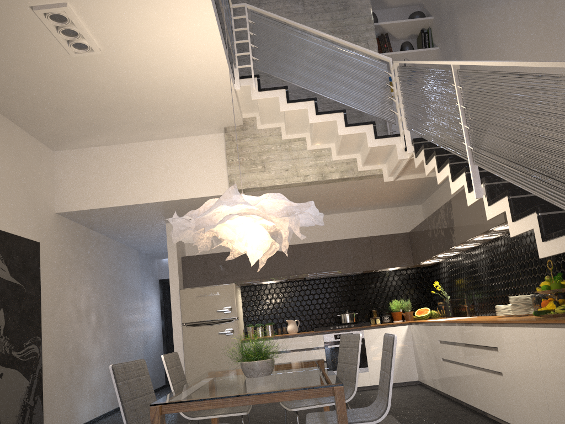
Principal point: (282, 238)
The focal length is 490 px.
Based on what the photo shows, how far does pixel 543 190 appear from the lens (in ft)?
8.13

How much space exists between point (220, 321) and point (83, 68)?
3932 mm

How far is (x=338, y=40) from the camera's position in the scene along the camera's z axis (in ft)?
17.4

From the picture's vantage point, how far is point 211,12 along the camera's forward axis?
3.91m

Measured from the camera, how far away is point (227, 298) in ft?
23.4

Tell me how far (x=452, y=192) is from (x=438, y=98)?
0.75 m

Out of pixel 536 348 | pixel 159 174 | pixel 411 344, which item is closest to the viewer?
pixel 536 348

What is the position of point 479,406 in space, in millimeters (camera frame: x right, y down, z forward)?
(1873, 1592, 4639)

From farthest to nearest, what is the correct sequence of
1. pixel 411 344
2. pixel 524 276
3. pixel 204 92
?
pixel 411 344
pixel 204 92
pixel 524 276

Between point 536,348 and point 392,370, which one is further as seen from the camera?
point 536,348

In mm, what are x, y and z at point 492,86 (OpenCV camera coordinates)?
(1253, -909, 2915)

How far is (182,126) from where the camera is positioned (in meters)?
5.99

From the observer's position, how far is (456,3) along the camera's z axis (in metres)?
5.69

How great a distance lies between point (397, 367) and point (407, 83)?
4077mm

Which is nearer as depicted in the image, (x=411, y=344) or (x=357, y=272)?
(x=411, y=344)

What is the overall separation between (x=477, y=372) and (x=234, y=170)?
139 inches

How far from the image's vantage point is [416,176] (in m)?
5.94

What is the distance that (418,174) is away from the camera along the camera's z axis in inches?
234

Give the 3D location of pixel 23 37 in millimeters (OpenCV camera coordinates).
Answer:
(-2105, -1633, 3970)

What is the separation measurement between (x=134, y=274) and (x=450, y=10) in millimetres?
6695

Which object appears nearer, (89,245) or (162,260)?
(89,245)

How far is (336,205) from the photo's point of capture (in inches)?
291

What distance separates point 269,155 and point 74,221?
9.47ft
